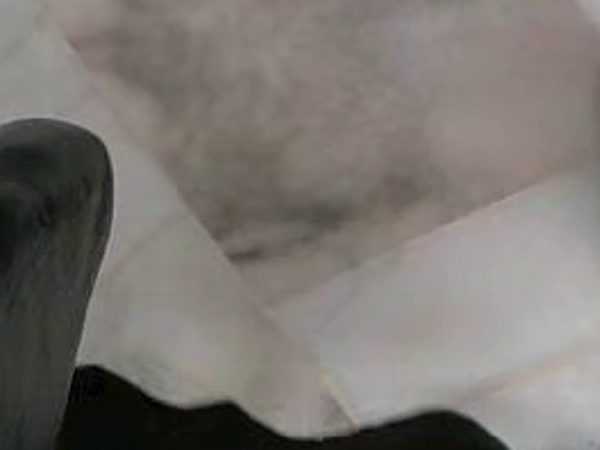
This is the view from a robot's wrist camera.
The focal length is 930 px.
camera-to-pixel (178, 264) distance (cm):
68.6
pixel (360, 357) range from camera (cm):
67.8
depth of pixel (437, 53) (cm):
60.7
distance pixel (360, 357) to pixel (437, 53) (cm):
22.6
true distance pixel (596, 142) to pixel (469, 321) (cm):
15.2
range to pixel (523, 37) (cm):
59.1
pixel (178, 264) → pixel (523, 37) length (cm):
29.4
